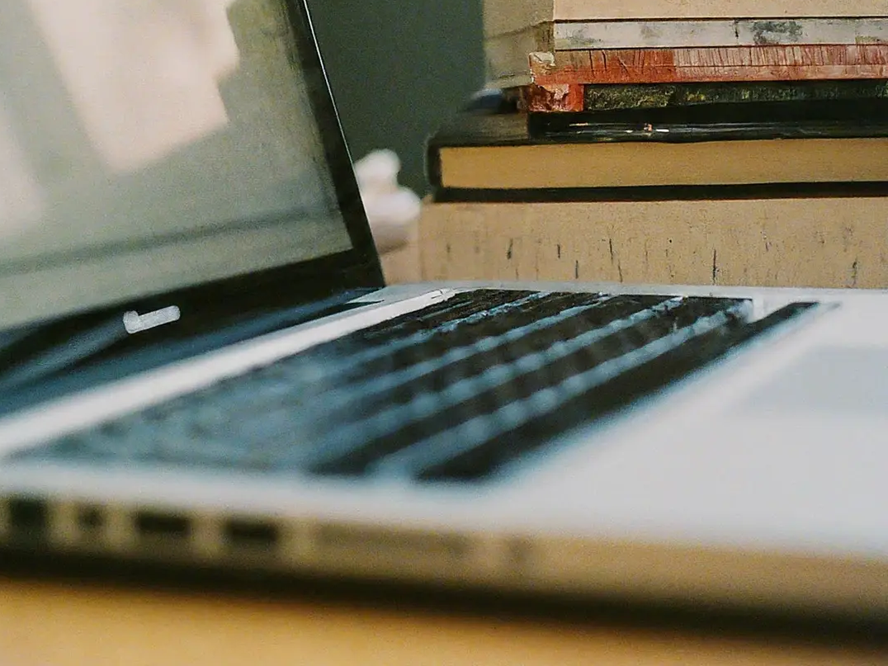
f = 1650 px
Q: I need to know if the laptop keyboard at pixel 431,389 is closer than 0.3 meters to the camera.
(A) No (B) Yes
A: (A) No
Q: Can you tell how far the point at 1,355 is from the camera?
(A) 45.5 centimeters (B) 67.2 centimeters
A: (A) 45.5 centimeters
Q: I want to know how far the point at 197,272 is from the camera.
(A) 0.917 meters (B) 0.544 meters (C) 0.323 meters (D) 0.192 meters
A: (B) 0.544 meters
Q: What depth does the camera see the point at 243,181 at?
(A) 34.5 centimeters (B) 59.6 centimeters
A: (B) 59.6 centimeters
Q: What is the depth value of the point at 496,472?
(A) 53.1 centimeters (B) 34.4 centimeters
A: (B) 34.4 centimeters
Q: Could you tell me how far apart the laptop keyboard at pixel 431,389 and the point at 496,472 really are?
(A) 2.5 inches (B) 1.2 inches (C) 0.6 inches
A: (A) 2.5 inches
